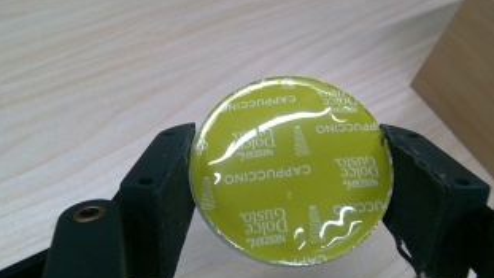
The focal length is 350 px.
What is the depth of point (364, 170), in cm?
8.6
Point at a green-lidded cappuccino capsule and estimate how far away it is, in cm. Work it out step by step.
Pixel: (291, 169)
Opposite edges: (191, 170), (391, 170)
Size in pixels = 391 - 191 = 200 px
Physical size: about 5.0 cm
Distance = focal length * physical size / size in pixels = 350 * 5.0 / 200 = 8.8 cm
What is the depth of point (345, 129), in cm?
8.9
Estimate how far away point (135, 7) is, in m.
0.257
